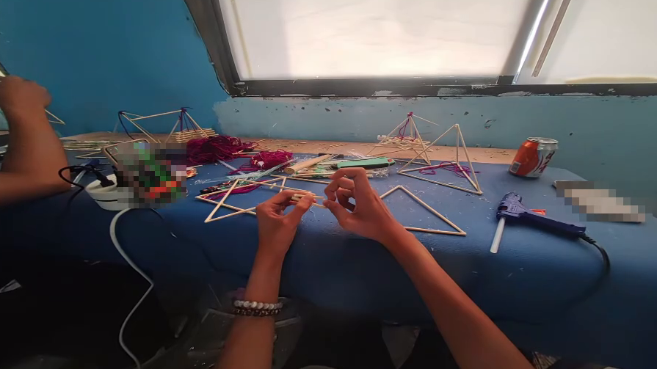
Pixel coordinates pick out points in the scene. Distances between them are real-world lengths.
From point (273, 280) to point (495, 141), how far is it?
894 mm

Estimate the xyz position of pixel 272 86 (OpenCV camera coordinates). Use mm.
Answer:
(-212, -494, 866)

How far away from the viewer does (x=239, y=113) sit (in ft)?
3.211

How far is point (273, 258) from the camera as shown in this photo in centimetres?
33.0

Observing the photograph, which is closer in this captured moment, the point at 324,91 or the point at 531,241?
the point at 531,241

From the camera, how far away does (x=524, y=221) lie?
0.357 meters

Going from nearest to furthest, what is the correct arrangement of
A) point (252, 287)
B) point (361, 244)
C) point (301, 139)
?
point (252, 287) → point (361, 244) → point (301, 139)

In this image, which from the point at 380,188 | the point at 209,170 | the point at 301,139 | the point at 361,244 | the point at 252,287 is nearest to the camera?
the point at 252,287

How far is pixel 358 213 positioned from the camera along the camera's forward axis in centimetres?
29.8

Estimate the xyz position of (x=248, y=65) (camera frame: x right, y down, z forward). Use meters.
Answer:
(-0.290, -0.573, 0.826)

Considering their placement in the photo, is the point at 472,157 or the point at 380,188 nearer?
the point at 380,188

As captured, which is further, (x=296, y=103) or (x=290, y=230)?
(x=296, y=103)

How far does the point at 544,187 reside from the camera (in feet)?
1.578

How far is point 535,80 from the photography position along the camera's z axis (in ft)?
2.067

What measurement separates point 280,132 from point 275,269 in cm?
79.0

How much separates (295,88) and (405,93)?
400mm

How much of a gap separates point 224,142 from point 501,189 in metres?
0.774

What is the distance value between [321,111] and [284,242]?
2.339 ft

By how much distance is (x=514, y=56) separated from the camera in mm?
612

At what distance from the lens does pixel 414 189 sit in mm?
495

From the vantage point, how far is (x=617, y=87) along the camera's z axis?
0.586 meters

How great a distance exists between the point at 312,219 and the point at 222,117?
865mm

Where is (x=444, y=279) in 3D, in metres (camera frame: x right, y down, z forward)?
(0.141, 0.152, 0.286)
